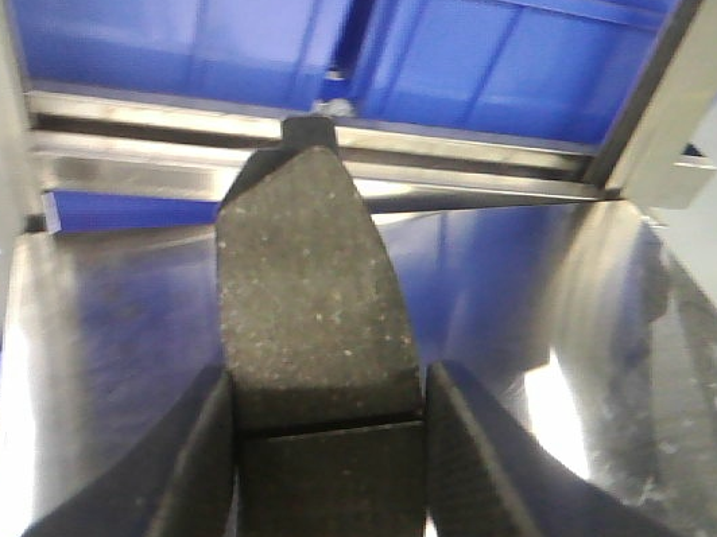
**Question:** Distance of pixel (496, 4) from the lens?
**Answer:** Roughly 636 mm from the viewpoint.

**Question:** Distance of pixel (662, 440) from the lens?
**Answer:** Roughly 521 mm from the viewpoint.

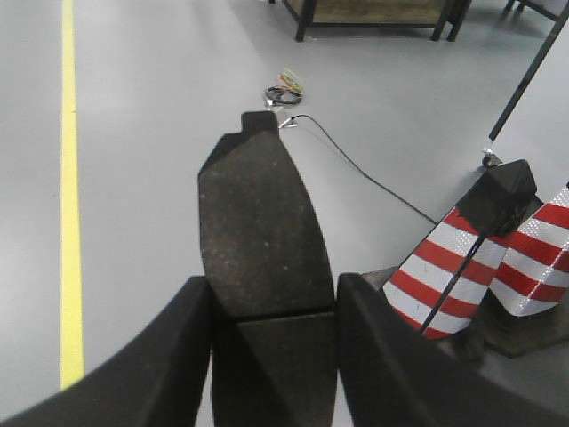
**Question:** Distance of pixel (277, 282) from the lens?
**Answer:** Roughly 125 mm from the viewpoint.

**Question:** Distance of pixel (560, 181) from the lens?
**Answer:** Roughly 1765 mm from the viewpoint.

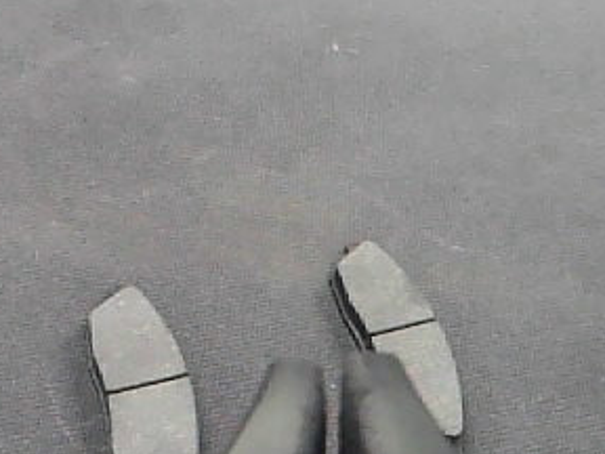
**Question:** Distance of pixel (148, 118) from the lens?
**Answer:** Roughly 529 mm from the viewpoint.

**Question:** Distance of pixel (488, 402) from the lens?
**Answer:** Roughly 441 mm from the viewpoint.

